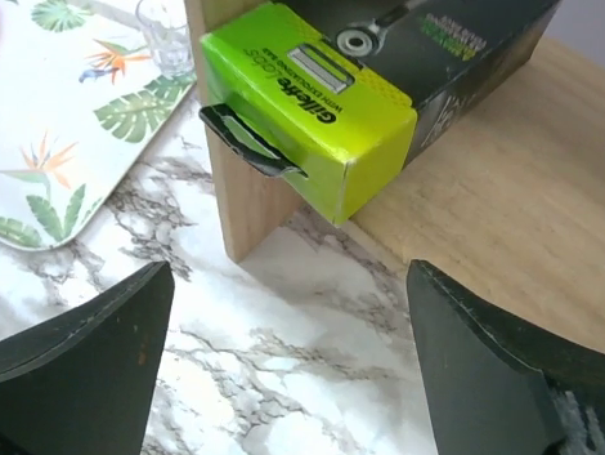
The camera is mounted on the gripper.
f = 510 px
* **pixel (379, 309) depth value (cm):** 45.6
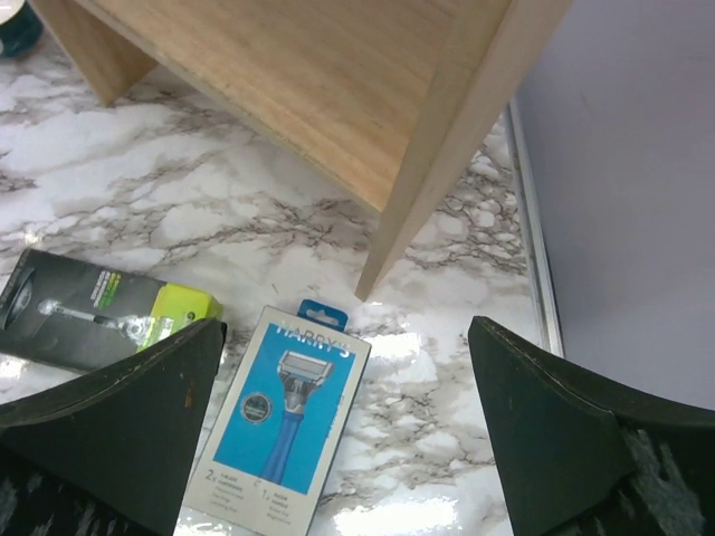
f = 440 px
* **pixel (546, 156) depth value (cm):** 56.5
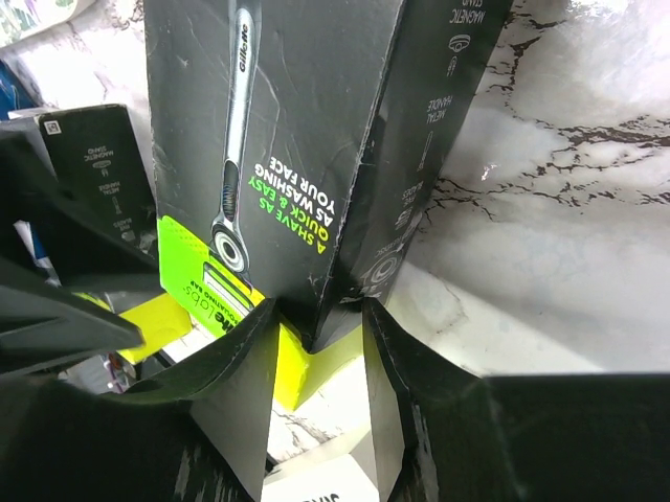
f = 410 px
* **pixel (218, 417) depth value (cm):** 7.1
